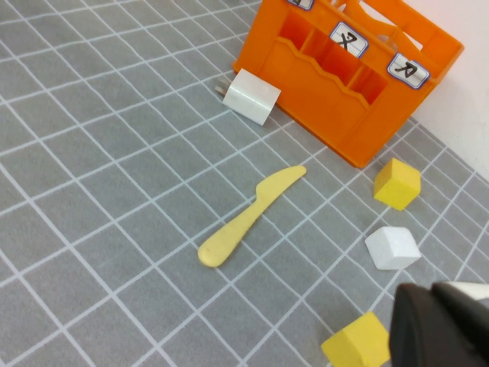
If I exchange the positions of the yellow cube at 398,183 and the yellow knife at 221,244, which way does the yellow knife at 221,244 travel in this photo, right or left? Right
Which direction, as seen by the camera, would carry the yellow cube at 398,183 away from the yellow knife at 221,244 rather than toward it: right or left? Right
